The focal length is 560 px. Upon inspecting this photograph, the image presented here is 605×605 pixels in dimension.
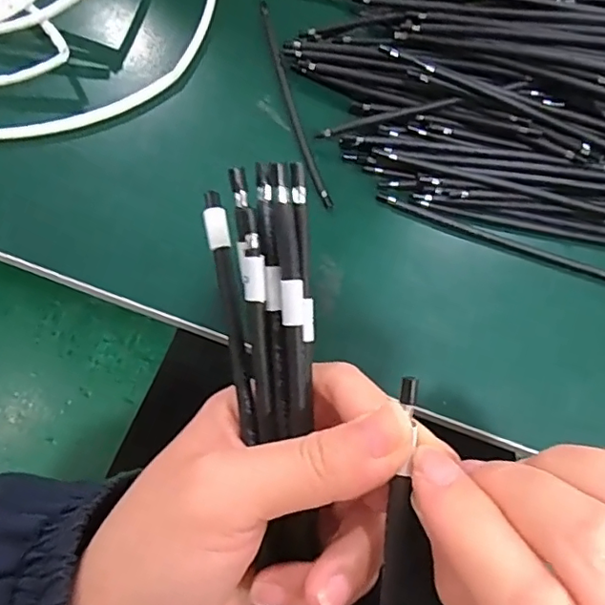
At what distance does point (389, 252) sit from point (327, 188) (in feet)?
0.18

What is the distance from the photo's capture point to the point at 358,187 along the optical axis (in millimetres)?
347

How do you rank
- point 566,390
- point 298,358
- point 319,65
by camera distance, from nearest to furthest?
point 298,358, point 566,390, point 319,65

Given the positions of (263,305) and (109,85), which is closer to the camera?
(263,305)

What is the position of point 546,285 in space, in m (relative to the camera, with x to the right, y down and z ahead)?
(0.145, -0.010, 0.330)

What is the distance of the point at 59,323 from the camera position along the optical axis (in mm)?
1062

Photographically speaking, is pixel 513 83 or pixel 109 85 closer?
pixel 513 83

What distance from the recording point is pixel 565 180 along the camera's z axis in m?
0.33

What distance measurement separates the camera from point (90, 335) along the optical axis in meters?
1.09

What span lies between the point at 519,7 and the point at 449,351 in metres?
0.20

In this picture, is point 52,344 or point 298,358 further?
point 52,344

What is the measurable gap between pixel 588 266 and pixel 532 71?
0.391ft

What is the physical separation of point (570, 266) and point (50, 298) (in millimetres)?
962

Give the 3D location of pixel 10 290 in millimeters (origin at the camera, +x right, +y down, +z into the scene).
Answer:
(-553, -23, 1070)

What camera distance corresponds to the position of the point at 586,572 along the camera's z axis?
11.7 centimetres

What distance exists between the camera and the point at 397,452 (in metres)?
0.15

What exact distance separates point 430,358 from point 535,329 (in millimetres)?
65

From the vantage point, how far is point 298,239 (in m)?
0.17

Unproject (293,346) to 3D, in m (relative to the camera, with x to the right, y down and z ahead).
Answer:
(-0.003, 0.014, 0.172)

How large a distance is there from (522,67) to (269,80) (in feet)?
0.51

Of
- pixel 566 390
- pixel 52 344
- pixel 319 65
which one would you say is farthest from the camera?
pixel 52 344

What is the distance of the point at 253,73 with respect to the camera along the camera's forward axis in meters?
0.37

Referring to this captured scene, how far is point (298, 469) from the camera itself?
0.504 ft
